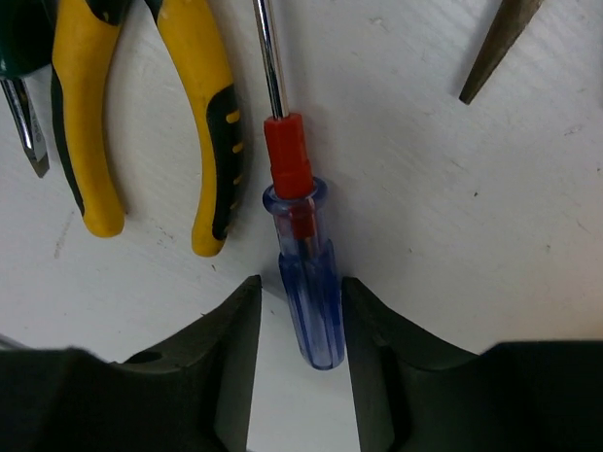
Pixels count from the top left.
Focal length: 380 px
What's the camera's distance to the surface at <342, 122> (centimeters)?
12 cm

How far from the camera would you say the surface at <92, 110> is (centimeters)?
11 cm

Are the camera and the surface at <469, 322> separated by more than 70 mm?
yes

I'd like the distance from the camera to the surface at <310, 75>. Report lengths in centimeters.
11 cm

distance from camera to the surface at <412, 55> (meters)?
0.10 m

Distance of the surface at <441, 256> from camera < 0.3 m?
yes

